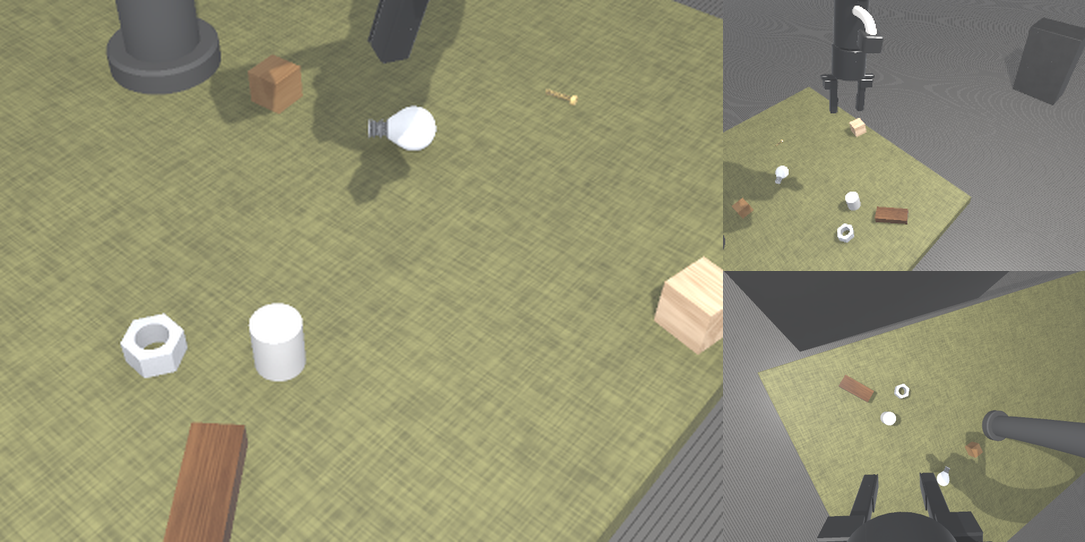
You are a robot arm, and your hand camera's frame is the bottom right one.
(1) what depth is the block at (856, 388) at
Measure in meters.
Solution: 0.360 meters
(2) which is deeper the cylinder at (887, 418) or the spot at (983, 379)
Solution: the spot at (983, 379)
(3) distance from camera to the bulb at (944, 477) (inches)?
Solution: 16.4 inches
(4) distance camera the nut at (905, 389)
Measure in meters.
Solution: 0.402 meters
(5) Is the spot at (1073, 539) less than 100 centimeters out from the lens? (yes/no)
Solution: no
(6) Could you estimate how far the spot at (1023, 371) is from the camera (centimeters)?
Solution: 54.2 centimeters
